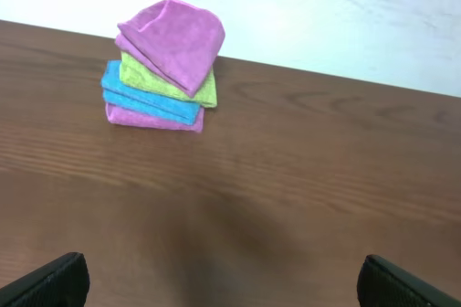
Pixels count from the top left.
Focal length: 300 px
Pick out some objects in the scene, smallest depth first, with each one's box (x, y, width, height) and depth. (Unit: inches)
green cloth: [120, 52, 97, 56]; 16.8 in
blue cloth: [101, 60, 99, 65]; 17.4 in
purple cloth: [106, 103, 98, 29]; 17.6 in

